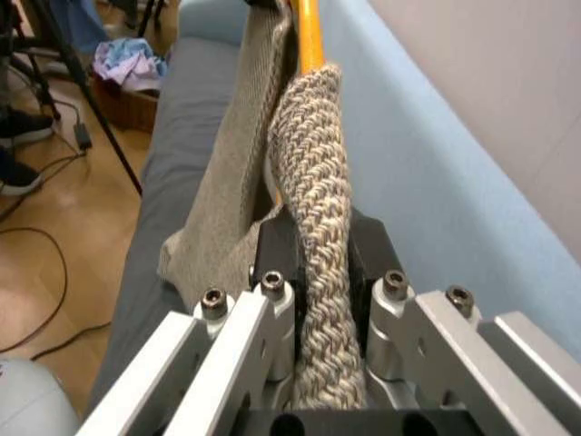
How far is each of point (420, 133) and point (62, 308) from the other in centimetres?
113.2

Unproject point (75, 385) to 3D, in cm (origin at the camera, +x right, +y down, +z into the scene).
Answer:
(-60.5, 35.4, 82.9)

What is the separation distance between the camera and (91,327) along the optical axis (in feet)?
3.044

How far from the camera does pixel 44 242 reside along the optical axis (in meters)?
1.076

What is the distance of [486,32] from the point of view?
0.638 m

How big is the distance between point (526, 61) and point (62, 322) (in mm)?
1313

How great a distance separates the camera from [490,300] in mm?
458

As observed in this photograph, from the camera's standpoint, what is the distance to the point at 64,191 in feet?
4.016

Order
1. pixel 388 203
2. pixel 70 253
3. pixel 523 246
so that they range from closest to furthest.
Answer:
pixel 523 246 → pixel 388 203 → pixel 70 253

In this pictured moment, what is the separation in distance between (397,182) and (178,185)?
0.568 metres

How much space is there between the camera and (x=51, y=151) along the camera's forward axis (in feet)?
4.406

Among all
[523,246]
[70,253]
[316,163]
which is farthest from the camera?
[70,253]

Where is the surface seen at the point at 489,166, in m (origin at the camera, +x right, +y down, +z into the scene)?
(0.377, -0.074, 0.546)

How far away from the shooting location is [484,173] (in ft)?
1.757

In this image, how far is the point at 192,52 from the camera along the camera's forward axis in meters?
1.388

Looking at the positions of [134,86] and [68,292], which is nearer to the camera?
[68,292]

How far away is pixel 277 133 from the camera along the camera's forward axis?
13.0 cm

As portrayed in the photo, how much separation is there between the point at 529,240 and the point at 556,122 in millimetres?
189

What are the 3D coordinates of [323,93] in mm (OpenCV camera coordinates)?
(16, -42, 130)

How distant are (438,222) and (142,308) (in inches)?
22.97

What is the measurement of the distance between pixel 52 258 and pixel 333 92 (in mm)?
1269

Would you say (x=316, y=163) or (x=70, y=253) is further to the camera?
(x=70, y=253)

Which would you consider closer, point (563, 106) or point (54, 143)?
point (563, 106)
